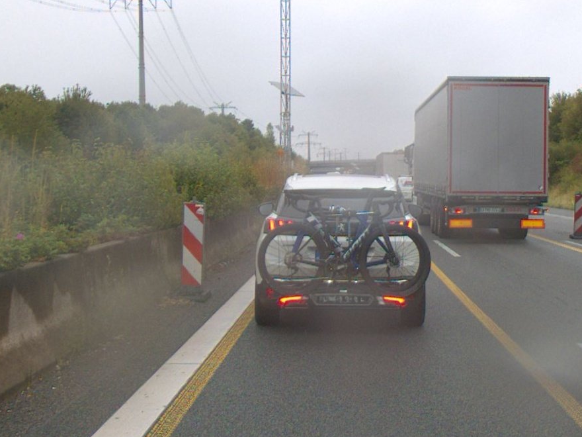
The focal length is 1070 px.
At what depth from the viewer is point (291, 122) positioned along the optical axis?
61.0 m

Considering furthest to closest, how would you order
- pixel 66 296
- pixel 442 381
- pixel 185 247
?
pixel 185 247
pixel 66 296
pixel 442 381

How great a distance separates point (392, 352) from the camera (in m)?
9.73

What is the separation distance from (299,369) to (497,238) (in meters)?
20.0

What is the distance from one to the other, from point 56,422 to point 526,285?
9.92 m

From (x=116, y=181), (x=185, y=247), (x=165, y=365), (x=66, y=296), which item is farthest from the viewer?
(x=185, y=247)

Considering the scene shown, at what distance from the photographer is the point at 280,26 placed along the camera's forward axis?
60.7 meters

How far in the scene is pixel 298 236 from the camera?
10.7 metres

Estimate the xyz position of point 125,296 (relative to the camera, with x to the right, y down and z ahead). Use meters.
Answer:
(-1.68, 0.76, 11.11)

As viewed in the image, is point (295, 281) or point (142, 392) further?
point (295, 281)

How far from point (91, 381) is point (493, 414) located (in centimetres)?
313

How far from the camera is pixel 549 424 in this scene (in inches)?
267

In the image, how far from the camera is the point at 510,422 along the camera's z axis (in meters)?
6.77

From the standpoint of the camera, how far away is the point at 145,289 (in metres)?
12.0

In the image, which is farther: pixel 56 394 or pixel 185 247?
pixel 185 247

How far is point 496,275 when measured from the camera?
17.4 metres

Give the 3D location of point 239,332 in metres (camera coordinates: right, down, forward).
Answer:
(-0.51, 1.09, 10.87)

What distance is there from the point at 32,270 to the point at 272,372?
2080mm

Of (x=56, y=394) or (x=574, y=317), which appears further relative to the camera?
(x=574, y=317)

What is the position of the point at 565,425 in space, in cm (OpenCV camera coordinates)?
(174, 125, 672)

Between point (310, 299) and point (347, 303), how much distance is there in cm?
35

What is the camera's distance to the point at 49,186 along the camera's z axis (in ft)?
42.8

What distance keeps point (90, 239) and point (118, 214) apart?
6.00 ft
